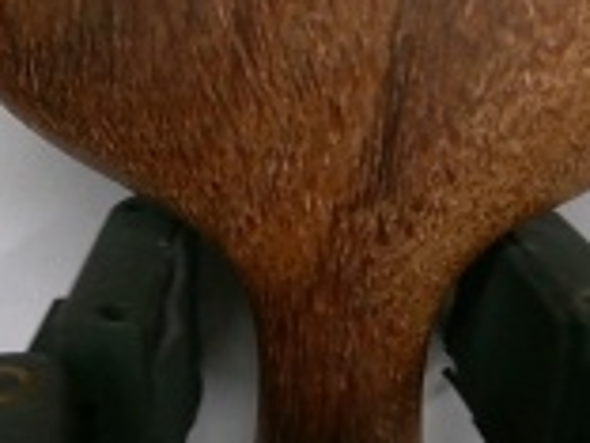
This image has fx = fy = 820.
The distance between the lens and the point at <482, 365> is 85 mm.
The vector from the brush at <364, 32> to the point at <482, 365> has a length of 38 mm.
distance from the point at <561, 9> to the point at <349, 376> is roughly 36 mm
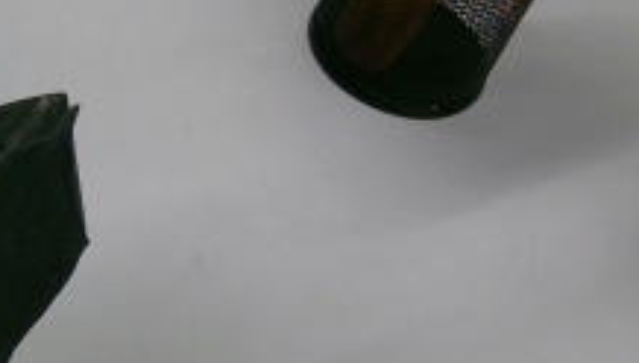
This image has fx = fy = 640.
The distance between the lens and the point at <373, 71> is 250 mm.
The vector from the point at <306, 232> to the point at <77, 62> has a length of 106 mm.
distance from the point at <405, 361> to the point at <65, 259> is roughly 137 mm
